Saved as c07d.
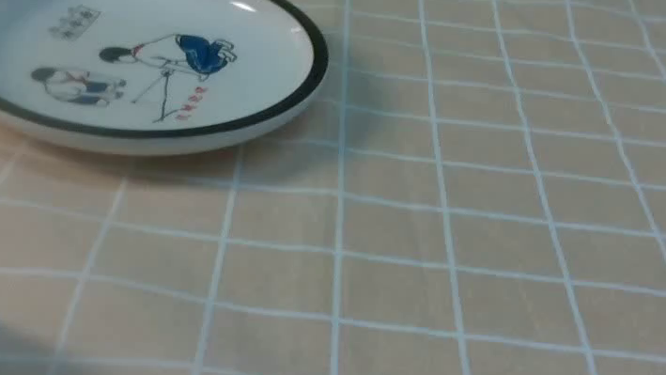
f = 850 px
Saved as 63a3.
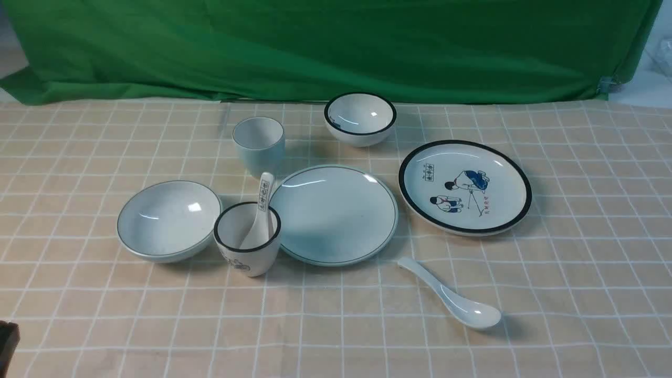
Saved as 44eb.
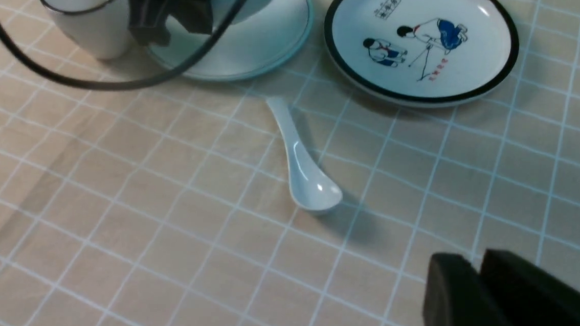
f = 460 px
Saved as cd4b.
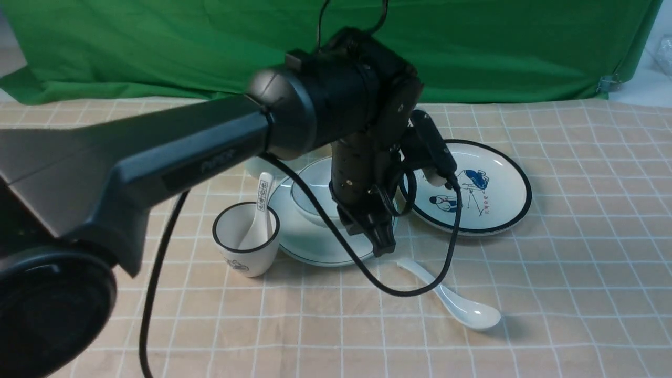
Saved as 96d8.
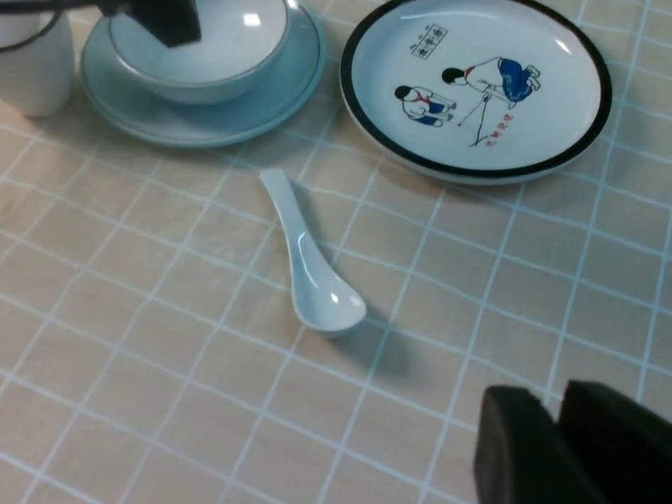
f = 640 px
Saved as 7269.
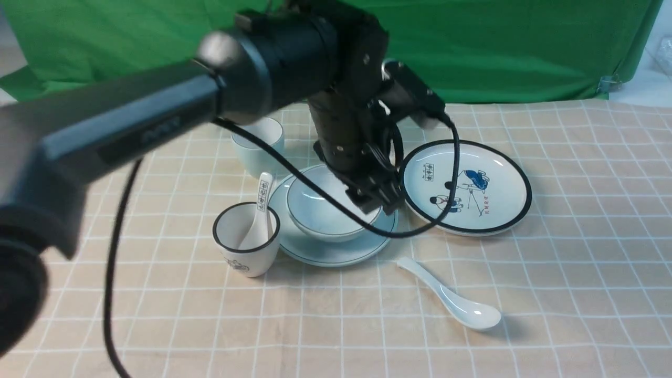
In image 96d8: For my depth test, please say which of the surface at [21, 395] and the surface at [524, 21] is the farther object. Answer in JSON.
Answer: {"result": "surface at [524, 21]"}
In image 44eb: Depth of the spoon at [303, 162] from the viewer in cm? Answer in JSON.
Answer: {"result_cm": 41.6}
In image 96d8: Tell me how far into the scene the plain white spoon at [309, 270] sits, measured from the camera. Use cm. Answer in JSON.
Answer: {"result_cm": 41.3}
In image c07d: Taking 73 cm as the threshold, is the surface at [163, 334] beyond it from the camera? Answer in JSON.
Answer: {"result": false}
